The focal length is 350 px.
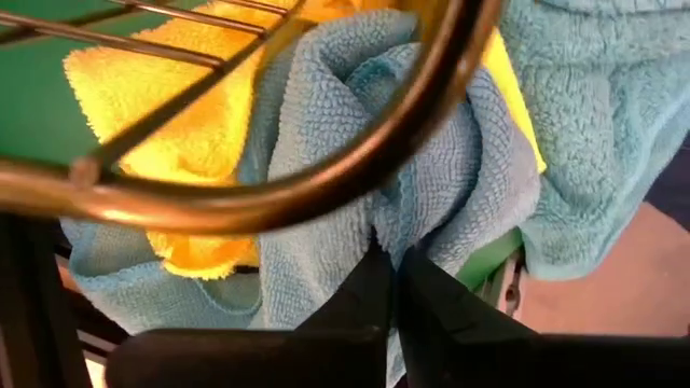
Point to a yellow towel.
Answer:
(178, 129)

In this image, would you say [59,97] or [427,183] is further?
[59,97]

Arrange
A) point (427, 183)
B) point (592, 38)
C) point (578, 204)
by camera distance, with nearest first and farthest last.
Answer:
1. point (427, 183)
2. point (592, 38)
3. point (578, 204)

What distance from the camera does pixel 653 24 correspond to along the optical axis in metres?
0.129

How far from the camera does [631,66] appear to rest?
13.6 centimetres

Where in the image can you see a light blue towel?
(323, 141)

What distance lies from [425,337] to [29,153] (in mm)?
195

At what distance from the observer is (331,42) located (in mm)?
99

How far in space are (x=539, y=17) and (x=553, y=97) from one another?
3.0 cm

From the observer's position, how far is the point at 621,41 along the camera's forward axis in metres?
0.128

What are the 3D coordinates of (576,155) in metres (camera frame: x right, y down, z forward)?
(0.093, -0.017, 0.142)

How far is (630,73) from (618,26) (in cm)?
2.3

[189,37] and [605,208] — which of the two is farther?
[605,208]

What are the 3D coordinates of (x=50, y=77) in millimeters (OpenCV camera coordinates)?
(-127, -51, 147)

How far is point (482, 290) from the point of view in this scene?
0.203 m

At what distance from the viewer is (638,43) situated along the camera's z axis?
131 millimetres

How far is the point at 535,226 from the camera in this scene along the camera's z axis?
15.7 cm

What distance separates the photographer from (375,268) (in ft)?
0.272
